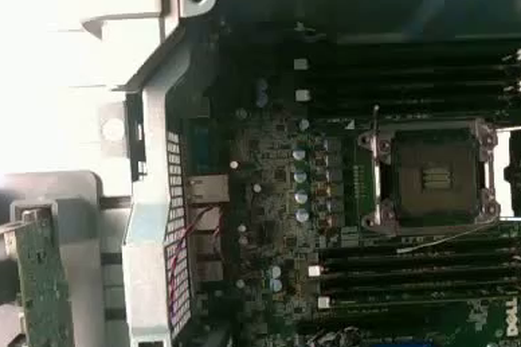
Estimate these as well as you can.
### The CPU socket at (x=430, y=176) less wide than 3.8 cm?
No.

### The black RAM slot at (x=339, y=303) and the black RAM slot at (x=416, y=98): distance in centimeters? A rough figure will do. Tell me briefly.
Best guess: 15 cm.

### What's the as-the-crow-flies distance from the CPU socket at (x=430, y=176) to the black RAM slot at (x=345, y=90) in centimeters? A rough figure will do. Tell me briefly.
Straight line: 8 cm.

